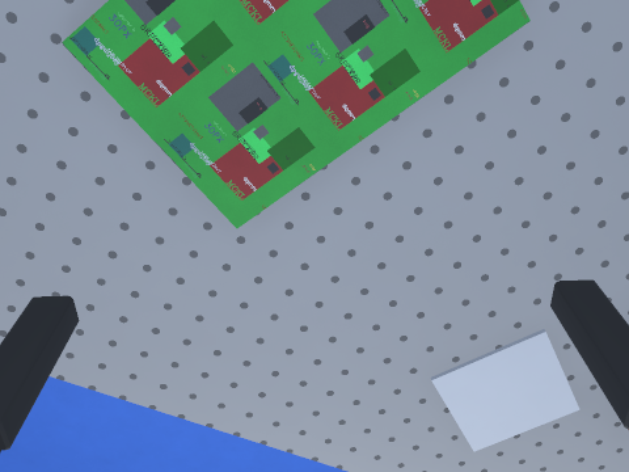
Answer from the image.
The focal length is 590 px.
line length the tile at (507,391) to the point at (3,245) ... 341 mm
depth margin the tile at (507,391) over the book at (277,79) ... 122 mm
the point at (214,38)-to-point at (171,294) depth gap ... 83 mm
